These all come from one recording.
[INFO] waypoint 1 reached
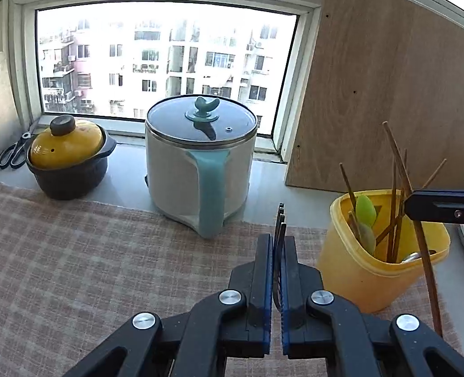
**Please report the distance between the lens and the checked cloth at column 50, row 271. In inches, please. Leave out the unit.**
12.5

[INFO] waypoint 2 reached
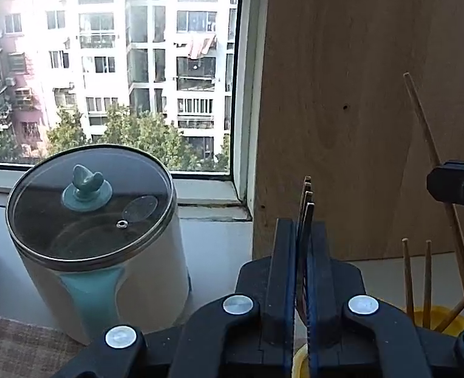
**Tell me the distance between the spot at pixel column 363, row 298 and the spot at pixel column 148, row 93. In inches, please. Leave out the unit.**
18.3

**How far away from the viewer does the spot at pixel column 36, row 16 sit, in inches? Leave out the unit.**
16.5

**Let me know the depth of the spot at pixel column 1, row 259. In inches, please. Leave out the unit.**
17.4

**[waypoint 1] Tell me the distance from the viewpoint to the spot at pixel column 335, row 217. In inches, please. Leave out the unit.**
10.7

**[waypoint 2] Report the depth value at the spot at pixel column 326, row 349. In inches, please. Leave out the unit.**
2.9

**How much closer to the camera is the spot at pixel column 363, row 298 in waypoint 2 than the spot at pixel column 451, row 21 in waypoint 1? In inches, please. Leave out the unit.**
9.9

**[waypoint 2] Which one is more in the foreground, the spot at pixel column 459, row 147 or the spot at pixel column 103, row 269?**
spot at pixel column 103, row 269

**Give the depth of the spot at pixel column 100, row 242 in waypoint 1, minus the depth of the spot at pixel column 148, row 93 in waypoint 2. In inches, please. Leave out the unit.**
-4.7

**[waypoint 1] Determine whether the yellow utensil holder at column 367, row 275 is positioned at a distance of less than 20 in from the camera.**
Yes.

